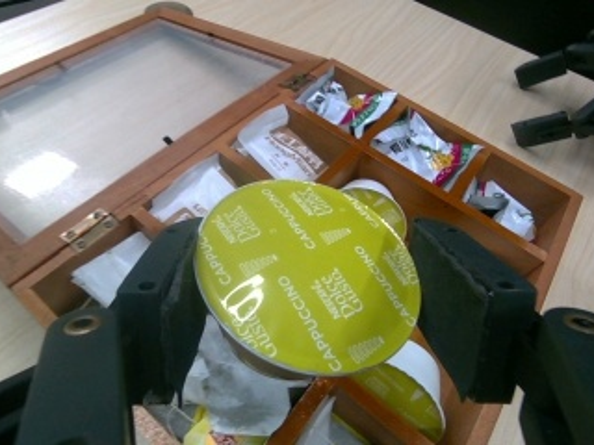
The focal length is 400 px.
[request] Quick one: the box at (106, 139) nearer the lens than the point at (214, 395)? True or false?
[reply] False
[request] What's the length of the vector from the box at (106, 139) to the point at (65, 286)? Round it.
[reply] That's roughly 14cm.
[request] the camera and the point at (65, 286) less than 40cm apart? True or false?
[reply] True
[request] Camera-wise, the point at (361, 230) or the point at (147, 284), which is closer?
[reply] The point at (147, 284) is closer to the camera.
